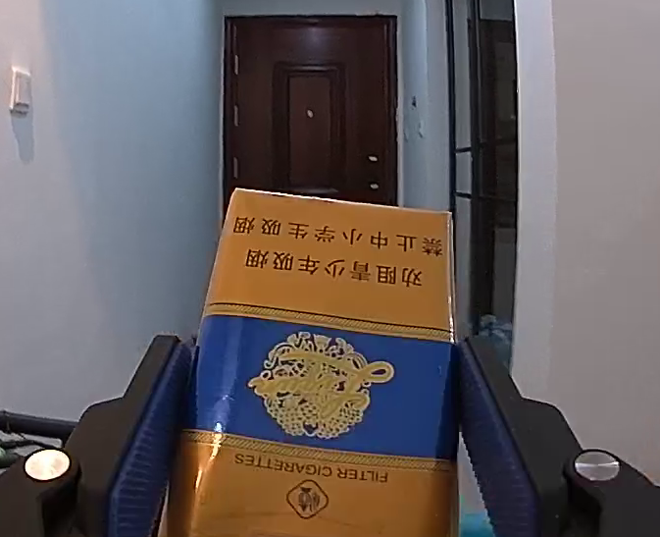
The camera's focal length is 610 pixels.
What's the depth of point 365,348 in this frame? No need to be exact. Roughly 0.11 m from the viewpoint.
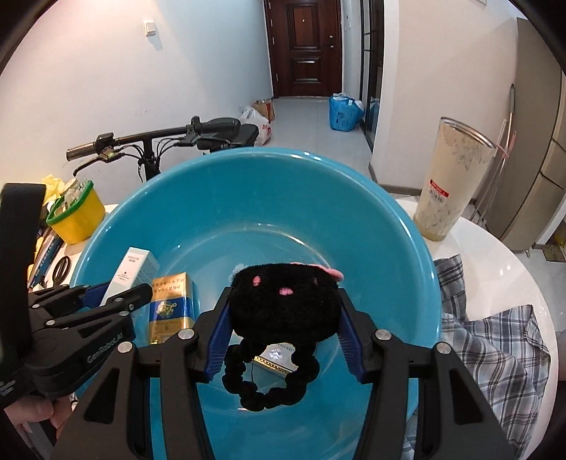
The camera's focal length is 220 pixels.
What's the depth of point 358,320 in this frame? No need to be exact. Roughly 0.08 m from the viewpoint.
